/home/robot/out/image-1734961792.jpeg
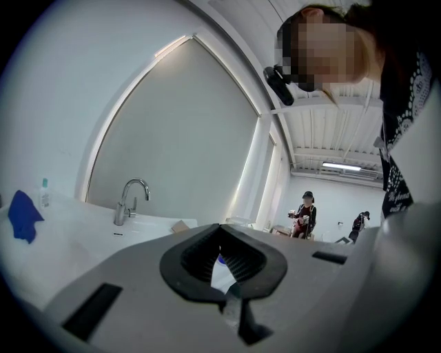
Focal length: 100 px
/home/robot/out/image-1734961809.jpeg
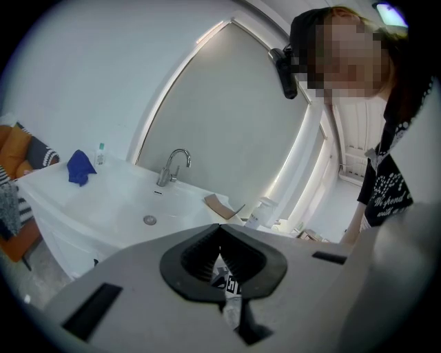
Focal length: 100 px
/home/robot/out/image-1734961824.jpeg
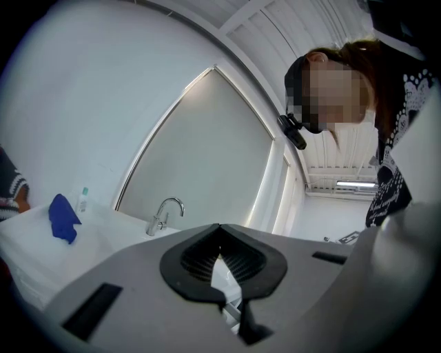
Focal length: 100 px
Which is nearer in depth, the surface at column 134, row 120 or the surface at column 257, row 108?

surface at column 134, row 120

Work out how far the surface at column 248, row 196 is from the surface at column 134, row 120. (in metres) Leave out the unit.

1.45

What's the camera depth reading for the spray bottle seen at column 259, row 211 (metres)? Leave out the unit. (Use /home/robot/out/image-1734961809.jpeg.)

0.43

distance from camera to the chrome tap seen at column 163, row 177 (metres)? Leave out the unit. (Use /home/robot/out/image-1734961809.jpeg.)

0.57

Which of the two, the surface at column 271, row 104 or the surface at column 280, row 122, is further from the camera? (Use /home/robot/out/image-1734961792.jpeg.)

surface at column 280, row 122

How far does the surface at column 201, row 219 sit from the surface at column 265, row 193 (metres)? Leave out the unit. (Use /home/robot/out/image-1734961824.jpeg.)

1.09

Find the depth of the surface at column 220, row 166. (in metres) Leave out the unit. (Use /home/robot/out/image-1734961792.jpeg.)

1.19

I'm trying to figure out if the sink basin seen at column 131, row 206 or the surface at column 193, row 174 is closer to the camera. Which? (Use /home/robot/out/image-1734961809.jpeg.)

sink basin seen at column 131, row 206

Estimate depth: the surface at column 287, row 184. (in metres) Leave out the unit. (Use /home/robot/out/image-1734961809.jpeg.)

1.26

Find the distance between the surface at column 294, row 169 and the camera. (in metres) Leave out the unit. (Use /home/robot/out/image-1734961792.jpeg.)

3.53

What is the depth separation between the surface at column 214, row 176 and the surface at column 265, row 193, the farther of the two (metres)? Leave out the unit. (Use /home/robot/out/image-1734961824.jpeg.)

0.52

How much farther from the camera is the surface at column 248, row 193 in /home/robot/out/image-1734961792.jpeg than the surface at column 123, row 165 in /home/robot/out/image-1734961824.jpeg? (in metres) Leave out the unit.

1.01

